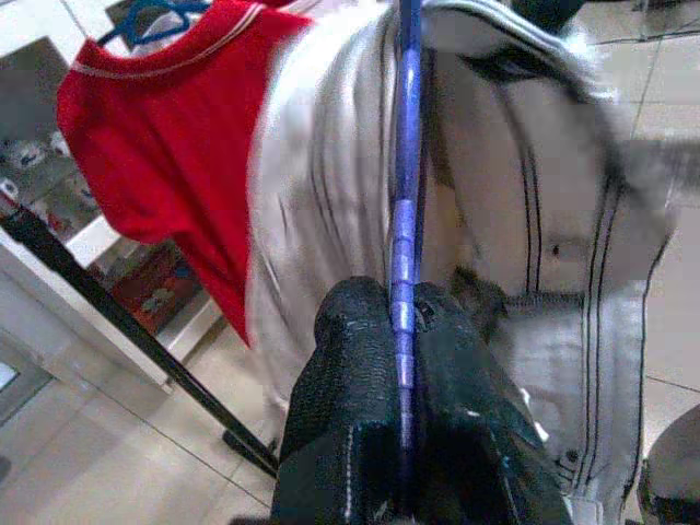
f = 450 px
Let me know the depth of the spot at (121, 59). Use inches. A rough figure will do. 19 inches
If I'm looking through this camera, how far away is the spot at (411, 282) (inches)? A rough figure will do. 3 inches
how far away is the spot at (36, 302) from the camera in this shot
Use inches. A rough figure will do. 42 inches
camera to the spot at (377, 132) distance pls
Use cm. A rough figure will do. 11 centimeters
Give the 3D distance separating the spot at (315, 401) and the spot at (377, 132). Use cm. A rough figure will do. 7 centimeters
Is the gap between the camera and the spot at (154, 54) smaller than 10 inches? no
